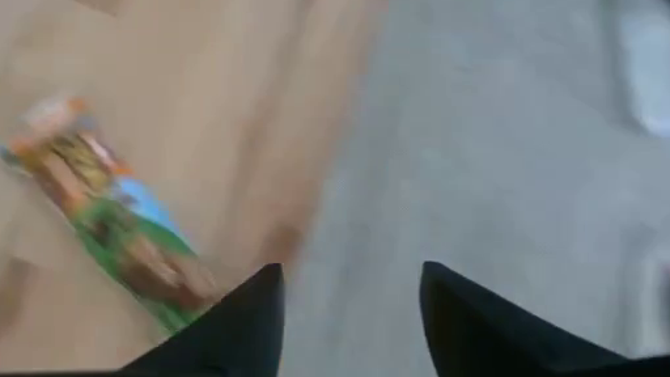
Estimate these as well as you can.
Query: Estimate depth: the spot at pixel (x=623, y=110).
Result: 27.6 centimetres
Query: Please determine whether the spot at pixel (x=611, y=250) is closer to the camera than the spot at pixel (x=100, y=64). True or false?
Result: False
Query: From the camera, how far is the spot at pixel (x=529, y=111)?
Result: 25.8 centimetres
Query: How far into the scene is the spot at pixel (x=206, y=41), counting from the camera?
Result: 22.2 centimetres
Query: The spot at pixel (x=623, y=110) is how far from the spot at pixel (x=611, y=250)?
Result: 9.1 centimetres
